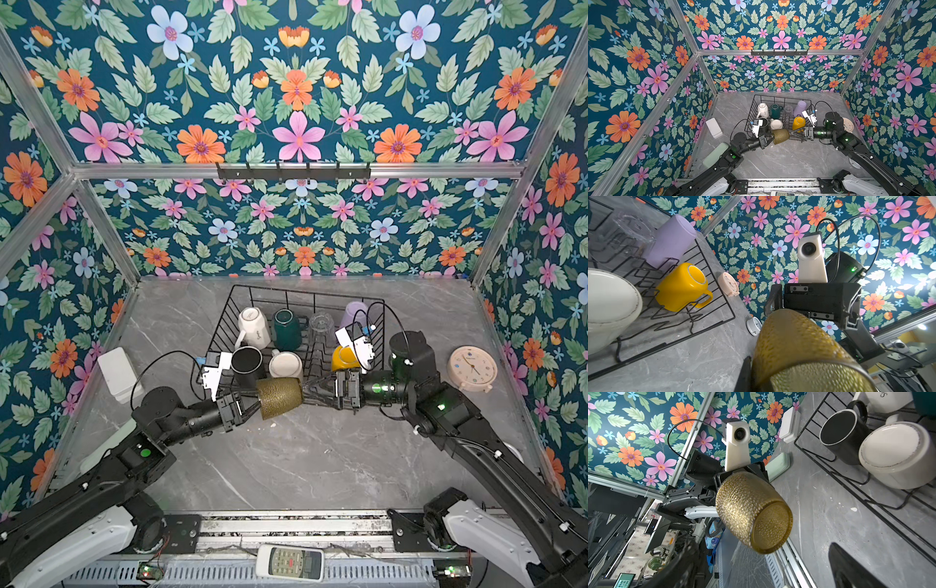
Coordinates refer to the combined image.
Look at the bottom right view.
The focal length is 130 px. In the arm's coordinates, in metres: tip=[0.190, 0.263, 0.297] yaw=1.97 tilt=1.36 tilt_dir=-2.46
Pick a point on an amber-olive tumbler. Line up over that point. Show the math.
Amber-olive tumbler: at (749, 511)
Spot straight below the gripper: (895, 579)
Offset right in the picture ≈ -0.008 m
Offset up in the picture ≈ 0.029 m
Picture right, in the arm's axes = (cos(yaw), sin(yaw)) = (cos(1.97), sin(1.97)) = (-0.389, 0.921)
Picture up, in the arm's axes = (-sin(yaw), cos(yaw)) = (-0.921, -0.389)
Move = offset right × picture right + offset up × picture up = -0.008 × (-0.389, 0.921) + 0.029 × (-0.921, -0.389) = (-0.024, -0.019) m
Goal = tip + move = (0.190, 0.263) + (-0.024, -0.019) = (0.166, 0.244) m
Distance to move = √((-0.024)² + (-0.019)²) = 0.031 m
Lined up to begin with (within 0.02 m)? 0.031 ≥ 0.02, so no
